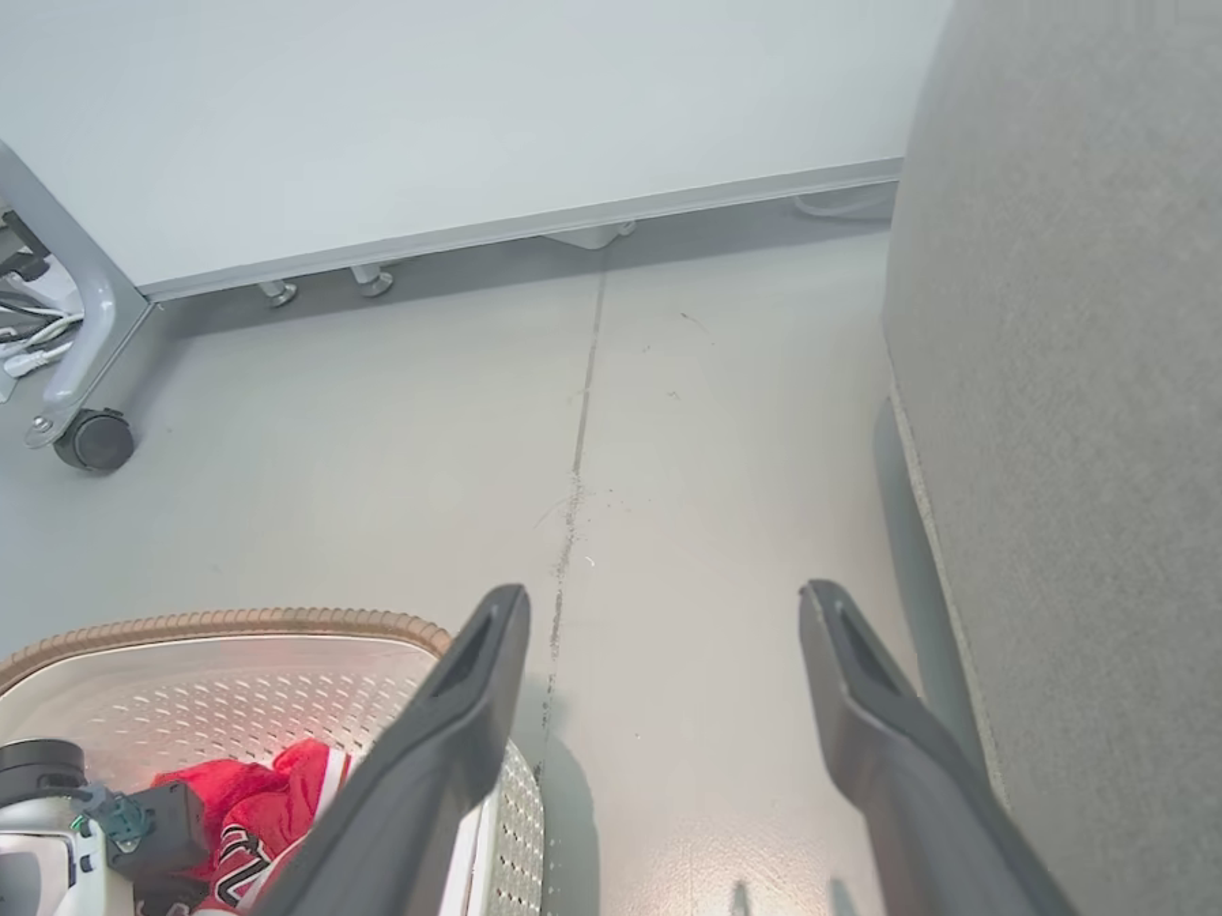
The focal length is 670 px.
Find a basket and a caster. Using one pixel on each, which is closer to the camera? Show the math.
Basket: at (174, 692), depth ~ 33.1 cm
Caster: at (95, 444), depth ~ 59.7 cm
Depths: 33.1 < 59.7
Closer to the camera: basket
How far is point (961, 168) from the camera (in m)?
0.24
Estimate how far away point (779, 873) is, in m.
0.34
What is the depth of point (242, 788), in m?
0.36
